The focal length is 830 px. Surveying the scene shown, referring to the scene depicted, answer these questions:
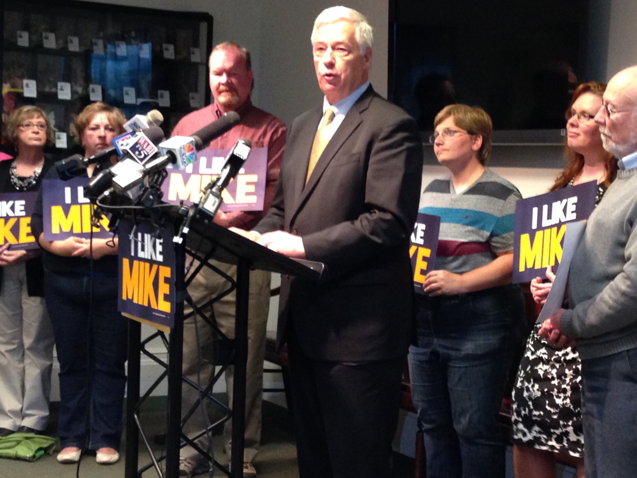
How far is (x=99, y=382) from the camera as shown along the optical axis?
4.18m

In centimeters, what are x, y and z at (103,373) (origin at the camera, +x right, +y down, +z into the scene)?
(-108, 68, 417)

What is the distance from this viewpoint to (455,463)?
3.17 meters

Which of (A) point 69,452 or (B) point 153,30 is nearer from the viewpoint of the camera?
(A) point 69,452

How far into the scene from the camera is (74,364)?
417 centimetres

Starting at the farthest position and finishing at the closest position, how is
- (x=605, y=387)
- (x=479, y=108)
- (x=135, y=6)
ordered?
1. (x=135, y=6)
2. (x=479, y=108)
3. (x=605, y=387)

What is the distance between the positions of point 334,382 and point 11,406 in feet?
9.39

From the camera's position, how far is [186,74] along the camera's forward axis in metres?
5.89

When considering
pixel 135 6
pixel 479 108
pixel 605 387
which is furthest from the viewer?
pixel 135 6

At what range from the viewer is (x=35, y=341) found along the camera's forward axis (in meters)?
4.47

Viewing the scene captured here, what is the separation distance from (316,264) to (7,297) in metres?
2.99

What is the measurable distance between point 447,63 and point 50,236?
209cm

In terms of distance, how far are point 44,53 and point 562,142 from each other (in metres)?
3.62

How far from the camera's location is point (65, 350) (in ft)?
13.6

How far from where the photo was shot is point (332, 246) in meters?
2.10

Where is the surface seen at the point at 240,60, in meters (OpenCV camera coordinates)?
(-0.35, -0.79, 3.68)

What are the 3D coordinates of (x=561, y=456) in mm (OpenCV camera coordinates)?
(841, 753, 2869)

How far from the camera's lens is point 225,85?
3672 mm

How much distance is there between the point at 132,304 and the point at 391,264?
2.29ft

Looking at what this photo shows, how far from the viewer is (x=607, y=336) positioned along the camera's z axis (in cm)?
206

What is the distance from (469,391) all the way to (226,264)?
4.46 ft

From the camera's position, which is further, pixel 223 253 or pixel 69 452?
pixel 69 452
